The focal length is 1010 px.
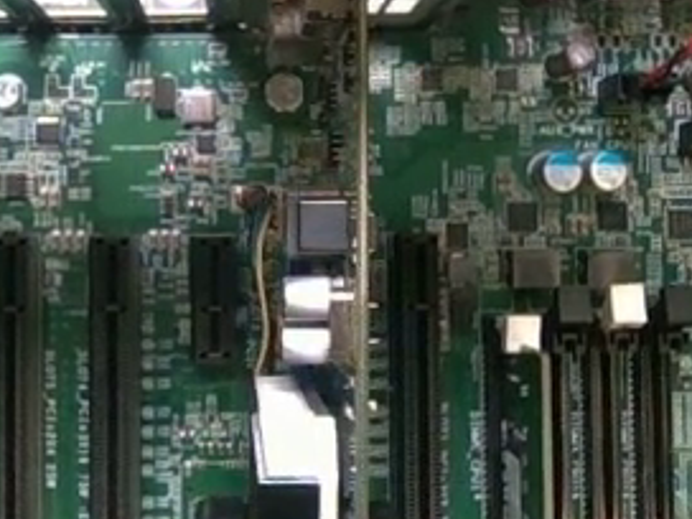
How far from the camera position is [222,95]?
0.683 ft

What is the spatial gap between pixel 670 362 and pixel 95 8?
0.454 feet

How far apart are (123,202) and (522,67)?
0.09m

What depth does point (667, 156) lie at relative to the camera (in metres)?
0.22

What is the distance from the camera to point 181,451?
210 mm

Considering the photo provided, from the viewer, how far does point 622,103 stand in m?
0.22

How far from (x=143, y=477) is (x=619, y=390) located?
0.10 metres

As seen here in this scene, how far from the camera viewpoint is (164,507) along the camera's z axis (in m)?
0.21

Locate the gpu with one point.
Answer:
(309, 298)

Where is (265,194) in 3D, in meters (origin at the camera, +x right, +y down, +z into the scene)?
(-0.017, -0.014, 0.210)

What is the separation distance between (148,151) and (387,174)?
51 millimetres

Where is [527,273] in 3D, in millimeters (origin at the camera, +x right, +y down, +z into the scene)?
(37, 2, 214)

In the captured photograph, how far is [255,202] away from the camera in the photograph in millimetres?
210

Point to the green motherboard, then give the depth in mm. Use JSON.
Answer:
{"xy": [123, 148], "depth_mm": 206}

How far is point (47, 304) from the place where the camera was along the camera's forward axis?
0.21 metres

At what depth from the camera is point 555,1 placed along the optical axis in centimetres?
21.4
